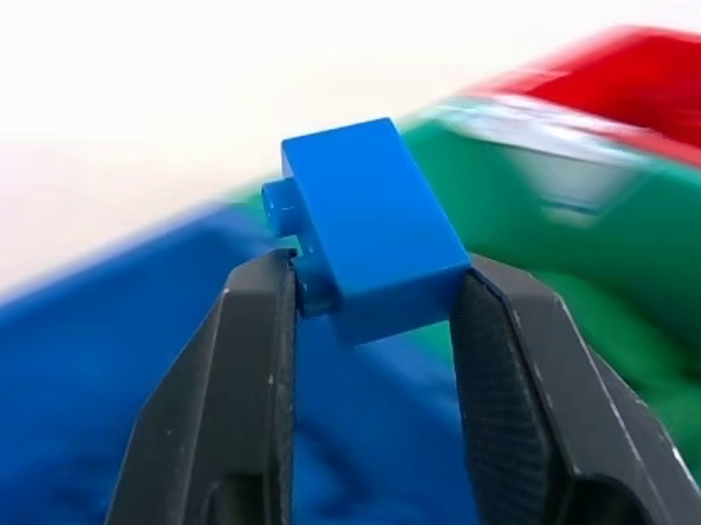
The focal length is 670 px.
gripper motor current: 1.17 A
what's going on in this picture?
A dark two-finger gripper is holding a blue toy brick above coloured bins, which are blurred in the background.
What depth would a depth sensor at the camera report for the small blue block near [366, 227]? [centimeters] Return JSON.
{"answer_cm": 9.5}
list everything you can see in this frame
A blue toy brick, two dark gripper fingers, and blue, green and red bins on a pale surface.
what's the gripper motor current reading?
The gripper motor current is 1.17 A.
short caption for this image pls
Gripper holding a blue toy brick
